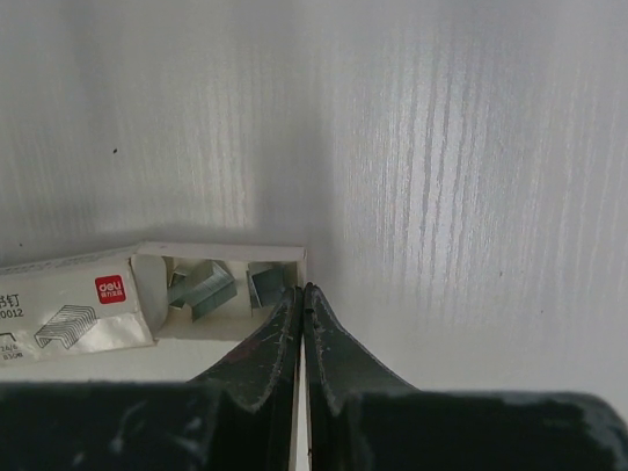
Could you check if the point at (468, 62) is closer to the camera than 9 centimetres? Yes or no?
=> no
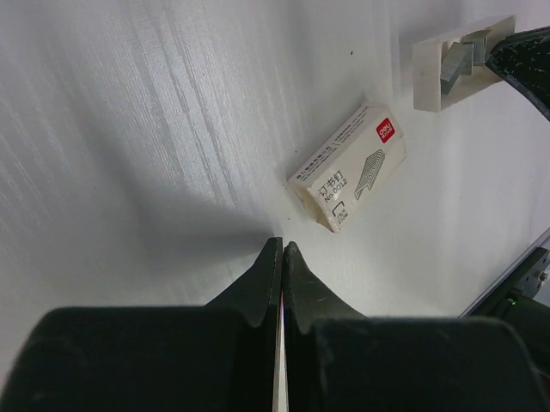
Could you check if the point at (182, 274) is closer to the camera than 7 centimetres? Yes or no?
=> no
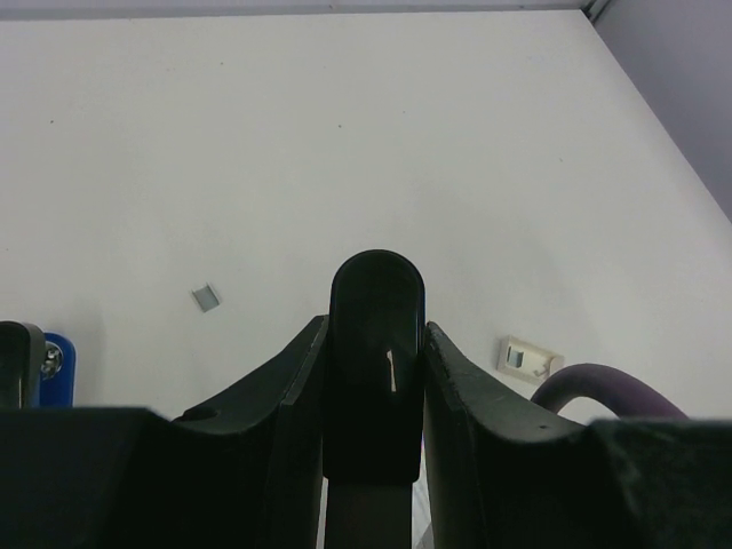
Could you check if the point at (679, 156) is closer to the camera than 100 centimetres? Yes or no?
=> yes
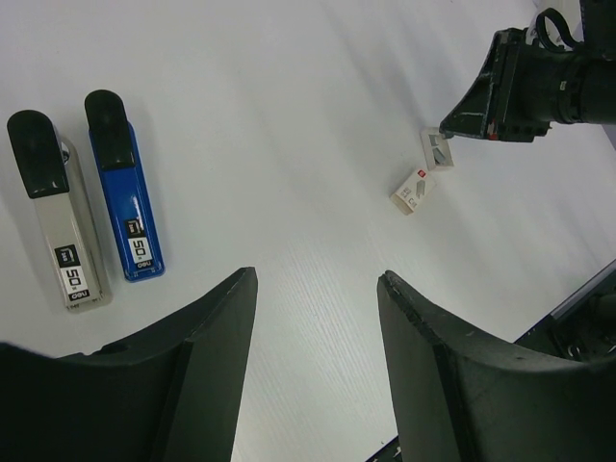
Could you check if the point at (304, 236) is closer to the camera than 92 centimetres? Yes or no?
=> yes
